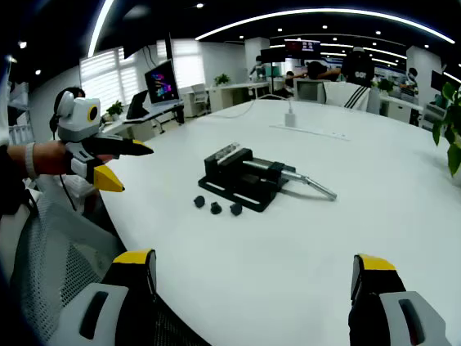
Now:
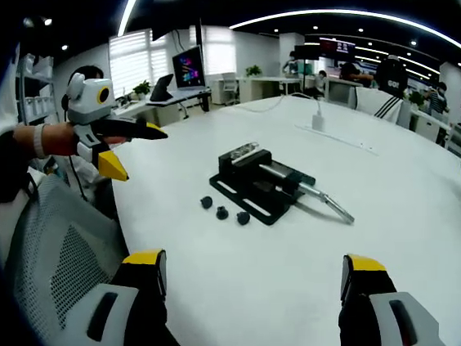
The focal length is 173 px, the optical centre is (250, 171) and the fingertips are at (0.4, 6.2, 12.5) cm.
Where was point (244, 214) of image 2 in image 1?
[236, 205]
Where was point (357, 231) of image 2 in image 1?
[342, 206]
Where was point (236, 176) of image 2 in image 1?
[223, 174]
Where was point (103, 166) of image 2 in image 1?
[99, 179]
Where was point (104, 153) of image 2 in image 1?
[99, 167]
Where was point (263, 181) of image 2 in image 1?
[248, 175]
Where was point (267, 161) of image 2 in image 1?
[249, 158]
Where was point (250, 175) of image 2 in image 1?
[235, 172]
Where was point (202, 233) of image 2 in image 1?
[199, 229]
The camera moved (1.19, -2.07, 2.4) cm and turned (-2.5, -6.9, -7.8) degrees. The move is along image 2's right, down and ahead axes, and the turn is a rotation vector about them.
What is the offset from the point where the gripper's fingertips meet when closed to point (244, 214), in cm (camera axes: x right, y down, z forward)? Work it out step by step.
Match in image 1: (236, 205)
Lens distortion: small
With the camera's turn undone = (236, 205) rotated by (2.5, 6.9, 7.8) degrees = (253, 196)
Shift in y = 196 − 214 = -18 px
Pixels from centre = 196 − 171 = 25 px
Depth = (focal length × move down − pixels from centre × move ahead) ÷ shift = (173 × (-2.07) − 25 × 2.4) ÷ (-18) = (-358.11 − 60) ÷ (-18) = -418.11 ÷ (-18) = 23.2 cm
Right of the camera = (x − centre x) × depth ÷ focal length = (244 − 250) × 23.2 ÷ 173 = -0.8 cm
Down from the camera = (y − centre y) × depth ÷ focal length = (214 − 171) × 23.2 ÷ 173 = 5.8 cm
From the fingertips = (right, down, depth) − fingertips = (-0.8, 5.8, 23.2) − (0.4, 6.2, 12.5) = (-1.2, -0.4, 10.7) cm
Would the fingertips close on that exact spot? no
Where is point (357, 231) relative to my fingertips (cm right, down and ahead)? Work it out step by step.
Match in image 1: (342, 206)
Lens distortion: too large to triangulate
Depth by eye ≈ 20.5 cm
Right of the camera ≈ 15.4 cm
Down from the camera ≈ 8.5 cm
From the fingertips = (right, down, depth) − fingertips = (15.4, 8.5, 20.5) − (0.4, 6.2, 12.5) = (15.0, 2.3, 8.0) cm
Would the fingertips close on that exact spot? no
